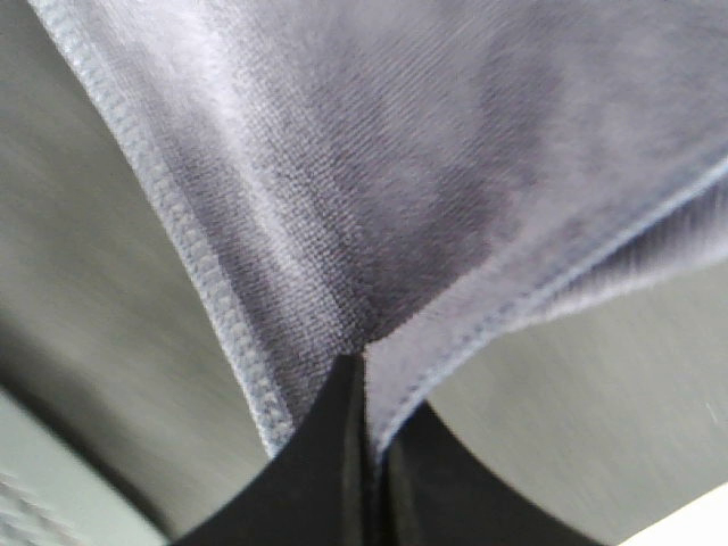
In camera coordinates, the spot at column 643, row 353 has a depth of 8.5 in.
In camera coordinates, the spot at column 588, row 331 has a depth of 8.3 in.
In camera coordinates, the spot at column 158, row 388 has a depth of 9.0 in.
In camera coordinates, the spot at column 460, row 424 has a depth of 9.2 in.
